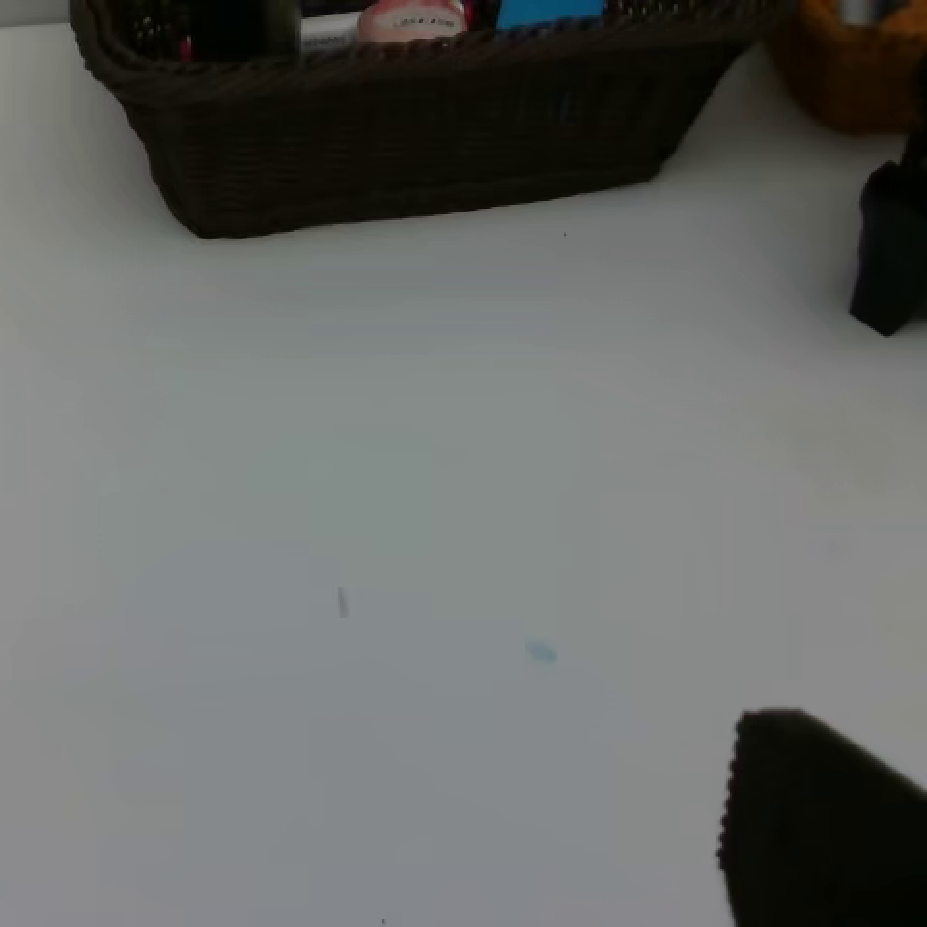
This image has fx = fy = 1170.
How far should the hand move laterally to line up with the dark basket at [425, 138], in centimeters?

right by 4.3 cm

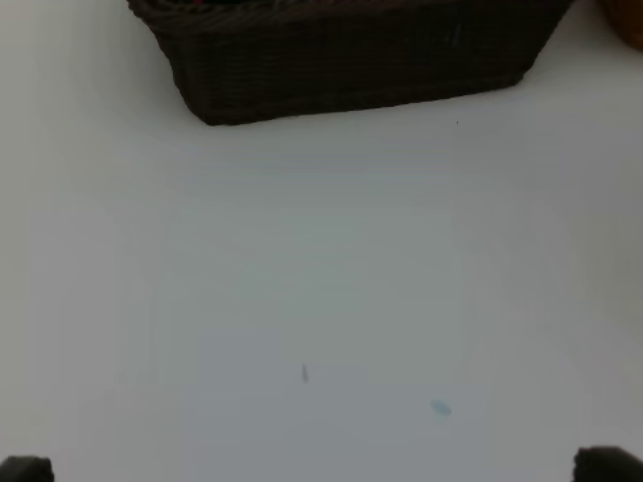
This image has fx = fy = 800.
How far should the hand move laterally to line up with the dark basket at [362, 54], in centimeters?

right by 4.3 cm

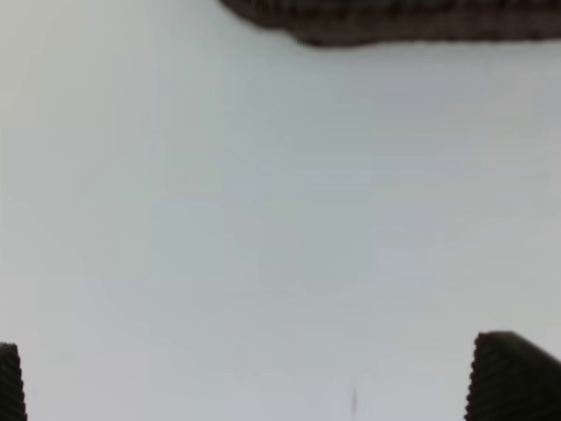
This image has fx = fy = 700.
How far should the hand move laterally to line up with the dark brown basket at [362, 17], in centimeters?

right by 5.1 cm

